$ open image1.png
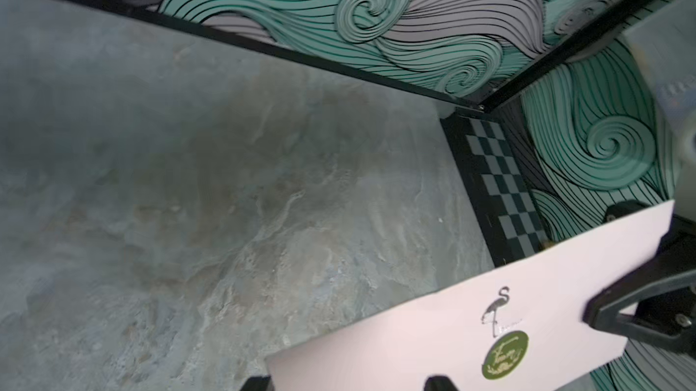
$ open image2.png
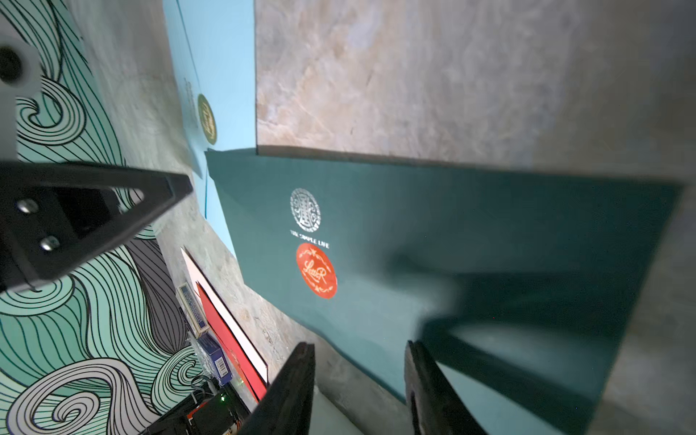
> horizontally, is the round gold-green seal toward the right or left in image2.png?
Left.
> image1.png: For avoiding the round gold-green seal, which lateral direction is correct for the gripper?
Left.
